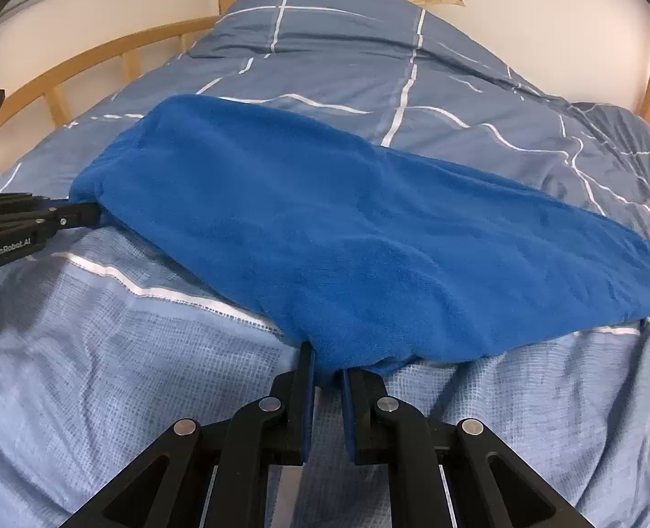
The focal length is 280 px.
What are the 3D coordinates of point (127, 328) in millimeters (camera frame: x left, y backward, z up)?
(109, -124, -35)

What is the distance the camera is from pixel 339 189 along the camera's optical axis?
0.176m

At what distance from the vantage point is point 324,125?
0.625 feet

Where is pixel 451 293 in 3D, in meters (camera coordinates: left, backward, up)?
(-0.058, -0.119, -0.013)

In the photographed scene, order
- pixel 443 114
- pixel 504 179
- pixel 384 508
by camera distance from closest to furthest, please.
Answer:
pixel 384 508 → pixel 504 179 → pixel 443 114

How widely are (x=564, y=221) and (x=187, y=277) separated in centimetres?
32.0

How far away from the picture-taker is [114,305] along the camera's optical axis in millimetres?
132

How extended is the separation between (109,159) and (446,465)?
10.80 inches

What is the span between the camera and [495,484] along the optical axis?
4.0 centimetres

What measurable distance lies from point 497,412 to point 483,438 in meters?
0.066

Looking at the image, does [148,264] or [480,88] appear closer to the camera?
[148,264]

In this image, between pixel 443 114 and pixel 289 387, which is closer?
pixel 289 387

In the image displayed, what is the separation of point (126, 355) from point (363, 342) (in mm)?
120

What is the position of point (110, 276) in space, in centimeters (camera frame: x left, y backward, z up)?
(14.0, -14.3, -0.7)

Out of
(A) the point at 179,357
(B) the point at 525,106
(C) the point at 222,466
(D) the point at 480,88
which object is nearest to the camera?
(C) the point at 222,466

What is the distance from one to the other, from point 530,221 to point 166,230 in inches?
10.87

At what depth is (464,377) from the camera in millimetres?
113

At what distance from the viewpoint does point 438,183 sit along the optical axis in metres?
0.204

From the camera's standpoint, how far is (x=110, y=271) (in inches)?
5.73

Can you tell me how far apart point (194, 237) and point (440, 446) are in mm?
148

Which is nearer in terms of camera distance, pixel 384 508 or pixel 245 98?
pixel 384 508

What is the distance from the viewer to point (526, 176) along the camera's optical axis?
0.800 feet

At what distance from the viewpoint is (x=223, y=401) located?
0.344ft
